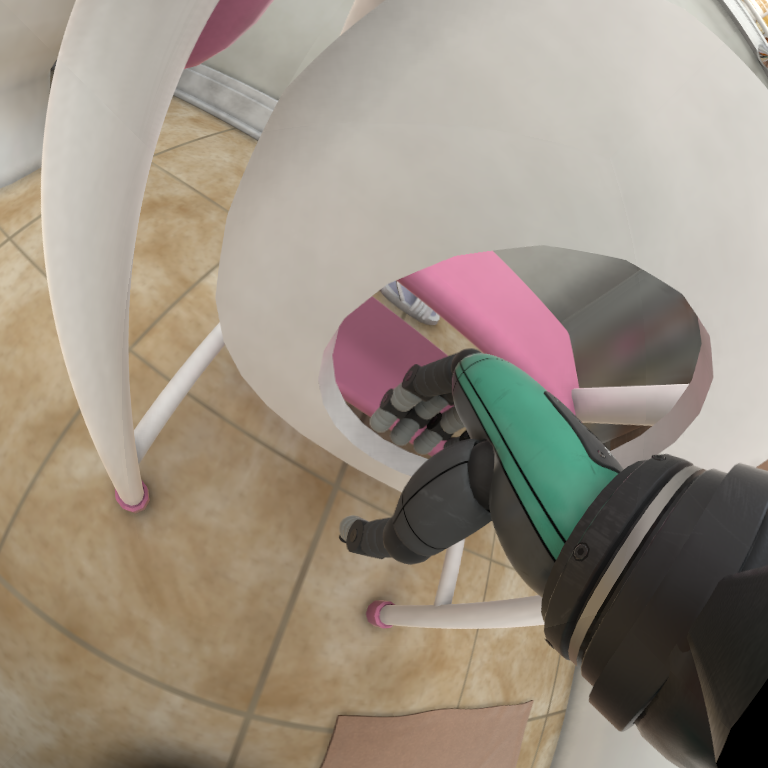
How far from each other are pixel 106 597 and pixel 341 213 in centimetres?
37.2

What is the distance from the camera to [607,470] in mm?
74

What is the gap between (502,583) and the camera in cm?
47.9

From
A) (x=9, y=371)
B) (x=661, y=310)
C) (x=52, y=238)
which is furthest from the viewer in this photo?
(x=661, y=310)

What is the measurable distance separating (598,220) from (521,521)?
7.9cm

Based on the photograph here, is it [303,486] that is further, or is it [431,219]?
[303,486]

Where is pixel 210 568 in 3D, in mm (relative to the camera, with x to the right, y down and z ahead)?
(-176, 187, 272)

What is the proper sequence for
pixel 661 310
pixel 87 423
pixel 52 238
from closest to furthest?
pixel 52 238
pixel 87 423
pixel 661 310

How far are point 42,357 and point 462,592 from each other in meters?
0.64

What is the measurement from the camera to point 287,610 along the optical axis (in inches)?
11.57

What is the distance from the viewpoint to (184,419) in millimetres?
324

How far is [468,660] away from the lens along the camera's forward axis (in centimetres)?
37.4

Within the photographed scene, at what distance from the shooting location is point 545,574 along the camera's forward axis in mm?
64

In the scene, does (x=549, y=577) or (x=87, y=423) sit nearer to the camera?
(x=549, y=577)

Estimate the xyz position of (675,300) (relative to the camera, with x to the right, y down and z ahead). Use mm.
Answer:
(503, -144, 409)

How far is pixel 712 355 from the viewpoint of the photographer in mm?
75

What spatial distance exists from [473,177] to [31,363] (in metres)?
0.45

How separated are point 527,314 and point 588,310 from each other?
0.40 m

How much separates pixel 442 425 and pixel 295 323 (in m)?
0.11

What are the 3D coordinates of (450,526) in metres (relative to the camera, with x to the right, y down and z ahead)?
(0.021, 0.045, 0.097)

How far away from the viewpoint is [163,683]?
0.18m

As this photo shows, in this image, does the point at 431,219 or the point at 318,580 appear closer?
the point at 431,219

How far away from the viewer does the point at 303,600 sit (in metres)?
0.31
